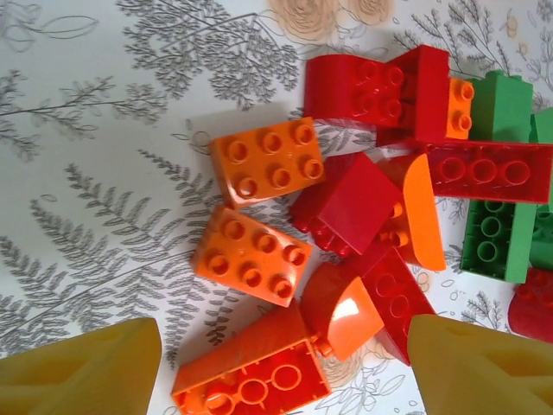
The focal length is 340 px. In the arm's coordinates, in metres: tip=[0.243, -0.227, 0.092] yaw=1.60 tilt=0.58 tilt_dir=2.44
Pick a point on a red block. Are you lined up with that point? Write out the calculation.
Red block: pixel (344, 209)
Where the gripper would land: (231, 283)
Offset right in the image ≈ 0.050 m
Offset up in the image ≈ 0.032 m
Image right, in the arm's axes = (cos(yaw), sin(yaw)) = (cos(1.60), sin(1.60)) = (-0.029, 1.000)
Image up, in the arm's axes = (-sin(yaw), cos(yaw)) = (-1.000, -0.029)
Move = offset right × image right + offset up × image up = 0.050 × (-0.029, 1.000) + 0.032 × (-1.000, -0.029) = (-0.033, 0.049) m
Goal = tip + move = (0.243, -0.227) + (-0.033, 0.049) = (0.210, -0.178) m
Distance to move = √((-0.033)² + 0.049²) = 0.059 m
Lined up (within 0.02 m)? 0.059 ≥ 0.02, so no
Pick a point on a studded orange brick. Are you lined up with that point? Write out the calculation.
Studded orange brick: pixel (265, 163)
Where the gripper would land: (231, 283)
Offset right in the image ≈ 0.017 m
Offset up in the image ≈ 0.053 m
Image right, in the arm's axes = (cos(yaw), sin(yaw)) = (cos(1.60), sin(1.60)) = (-0.029, 1.000)
Image up, in the arm's axes = (-sin(yaw), cos(yaw)) = (-1.000, -0.029)
Move = offset right × image right + offset up × image up = 0.017 × (-0.029, 1.000) + 0.053 × (-1.000, -0.029) = (-0.053, 0.015) m
Goal = tip + move = (0.243, -0.227) + (-0.053, 0.015) = (0.190, -0.212) m
Distance to move = √((-0.053)² + 0.015²) = 0.055 m
Lined up (within 0.02 m)? 0.055 ≥ 0.02, so no
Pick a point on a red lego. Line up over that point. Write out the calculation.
Red lego: pixel (530, 309)
Where the gripper would land: (231, 283)
Offset right in the image ≈ 0.217 m
Offset up in the image ≈ -0.044 m
Image right, in the arm's axes = (cos(yaw), sin(yaw)) = (cos(1.60), sin(1.60)) = (-0.029, 1.000)
Image up, in the arm's axes = (-sin(yaw), cos(yaw)) = (-1.000, -0.029)
Move = offset right × image right + offset up × image up = 0.217 × (-0.029, 1.000) + (-0.044) × (-1.000, -0.029) = (0.038, 0.218) m
Goal = tip + move = (0.243, -0.227) + (0.038, 0.218) = (0.281, -0.009) m
Distance to move = √(0.038² + 0.218²) = 0.221 m
Lined up before the move (within 0.02 m)? 0.221 ≥ 0.02, so no
